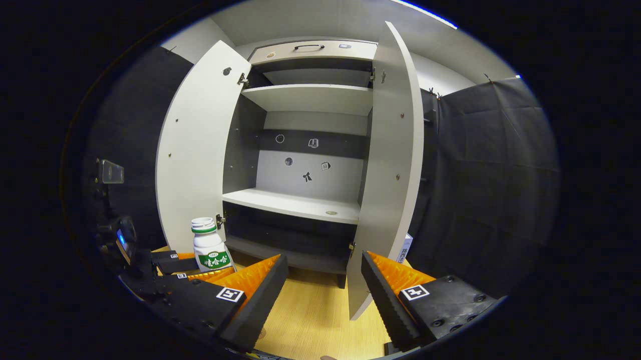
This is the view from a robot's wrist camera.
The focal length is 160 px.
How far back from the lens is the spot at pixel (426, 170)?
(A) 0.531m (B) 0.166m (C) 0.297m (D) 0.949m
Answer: D
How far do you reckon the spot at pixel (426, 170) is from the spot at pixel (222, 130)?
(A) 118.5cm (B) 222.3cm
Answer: A
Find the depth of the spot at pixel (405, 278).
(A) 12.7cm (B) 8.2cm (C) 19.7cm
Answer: B
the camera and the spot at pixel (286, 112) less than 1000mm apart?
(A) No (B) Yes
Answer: B
